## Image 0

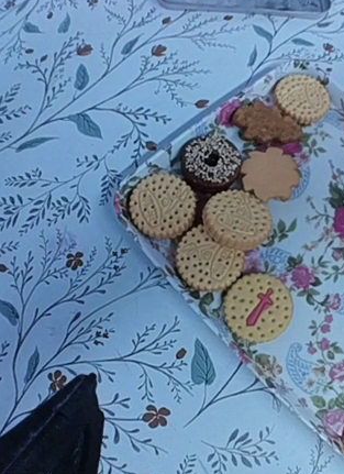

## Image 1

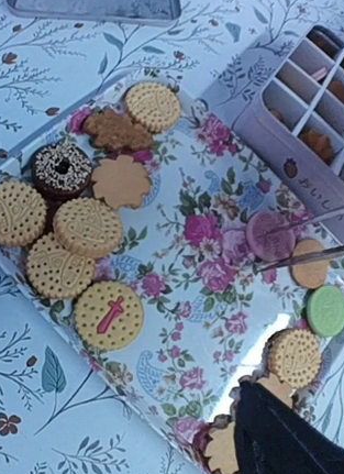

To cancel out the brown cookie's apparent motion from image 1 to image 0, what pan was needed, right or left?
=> right
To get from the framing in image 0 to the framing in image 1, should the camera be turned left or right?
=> right
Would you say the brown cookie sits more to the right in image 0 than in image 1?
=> yes
